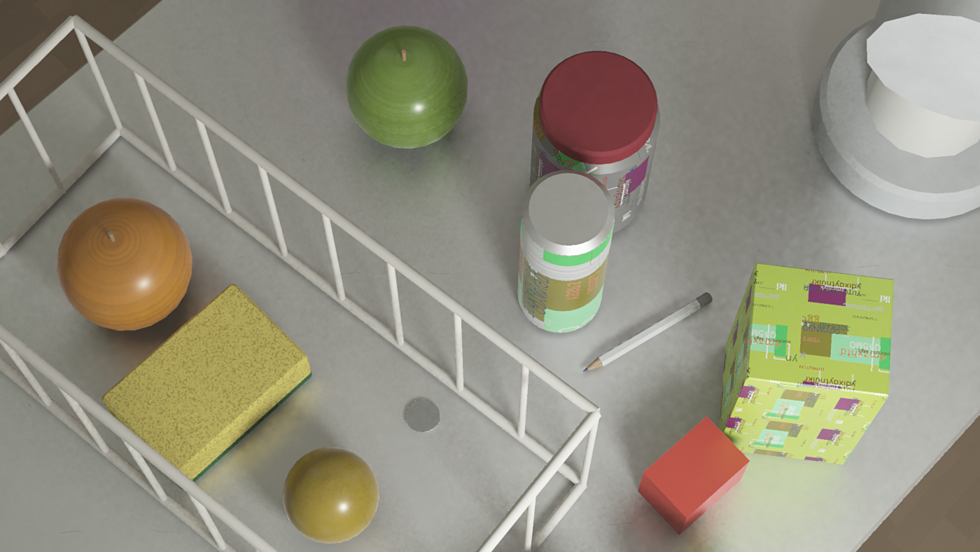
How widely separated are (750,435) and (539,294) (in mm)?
151

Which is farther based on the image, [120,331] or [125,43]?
[125,43]

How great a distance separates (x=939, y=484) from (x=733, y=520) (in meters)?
0.796

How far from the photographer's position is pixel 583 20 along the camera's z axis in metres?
1.212

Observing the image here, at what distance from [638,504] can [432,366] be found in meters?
0.152

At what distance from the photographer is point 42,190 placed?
1.164 metres

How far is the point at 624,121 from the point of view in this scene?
1049 mm

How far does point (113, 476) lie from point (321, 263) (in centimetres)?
18.6

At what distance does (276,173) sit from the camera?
39.58 inches

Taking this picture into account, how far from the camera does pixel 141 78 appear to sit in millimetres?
1046

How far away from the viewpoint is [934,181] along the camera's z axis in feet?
3.705

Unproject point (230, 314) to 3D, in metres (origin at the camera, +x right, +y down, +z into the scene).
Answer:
(-0.158, 0.023, 1.096)

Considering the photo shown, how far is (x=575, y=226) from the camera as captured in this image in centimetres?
100.9

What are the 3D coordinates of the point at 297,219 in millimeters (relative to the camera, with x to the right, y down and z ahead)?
(-124, -36, 1157)

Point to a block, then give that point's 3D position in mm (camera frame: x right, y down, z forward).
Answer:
[693, 475], at (119, 117, 1050)

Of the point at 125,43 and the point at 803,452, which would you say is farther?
the point at 125,43

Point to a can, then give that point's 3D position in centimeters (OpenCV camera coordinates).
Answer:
(564, 249), at (4.2, -1.5, 100.6)

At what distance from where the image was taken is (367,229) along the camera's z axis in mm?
1154

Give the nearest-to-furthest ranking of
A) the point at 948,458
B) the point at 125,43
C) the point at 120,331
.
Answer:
1. the point at 120,331
2. the point at 125,43
3. the point at 948,458
